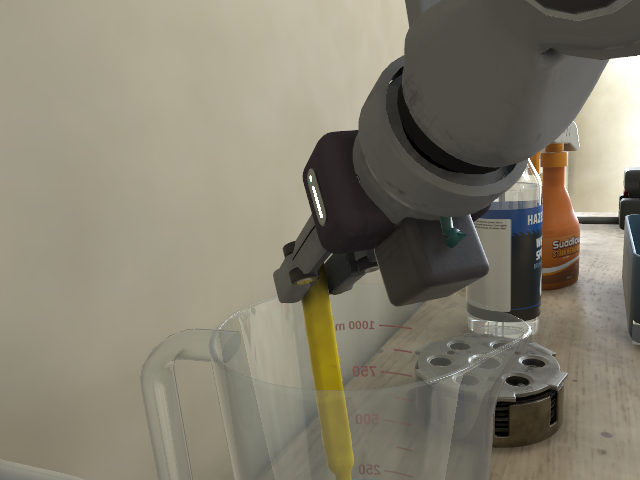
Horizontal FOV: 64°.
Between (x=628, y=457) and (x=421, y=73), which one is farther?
(x=628, y=457)

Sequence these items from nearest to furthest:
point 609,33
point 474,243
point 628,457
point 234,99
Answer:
1. point 609,33
2. point 474,243
3. point 234,99
4. point 628,457

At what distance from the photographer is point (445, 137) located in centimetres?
11.5

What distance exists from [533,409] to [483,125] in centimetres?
31.0

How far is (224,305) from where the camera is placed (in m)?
0.318

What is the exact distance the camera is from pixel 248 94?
331mm

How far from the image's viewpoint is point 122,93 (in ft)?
0.803

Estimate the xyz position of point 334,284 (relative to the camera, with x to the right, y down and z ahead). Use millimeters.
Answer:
(7, 22, 251)

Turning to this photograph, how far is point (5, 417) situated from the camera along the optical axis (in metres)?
0.201

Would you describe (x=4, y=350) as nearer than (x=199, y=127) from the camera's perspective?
Yes

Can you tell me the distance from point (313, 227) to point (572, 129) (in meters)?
0.606

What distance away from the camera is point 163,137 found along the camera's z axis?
0.881ft

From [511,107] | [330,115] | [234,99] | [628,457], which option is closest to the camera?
[511,107]

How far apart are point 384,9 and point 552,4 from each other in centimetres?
49.5

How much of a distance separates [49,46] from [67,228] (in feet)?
0.249

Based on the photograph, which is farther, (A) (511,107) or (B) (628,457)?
(B) (628,457)

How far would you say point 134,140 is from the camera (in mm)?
252

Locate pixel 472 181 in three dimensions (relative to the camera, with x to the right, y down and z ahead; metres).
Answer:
(0.040, -0.015, 0.133)

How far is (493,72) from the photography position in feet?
0.321

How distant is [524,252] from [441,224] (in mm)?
406

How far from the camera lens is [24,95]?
20.4 cm

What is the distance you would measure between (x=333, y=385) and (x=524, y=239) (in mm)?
331

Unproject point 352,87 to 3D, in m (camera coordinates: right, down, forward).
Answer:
(0.030, -0.139, 0.468)
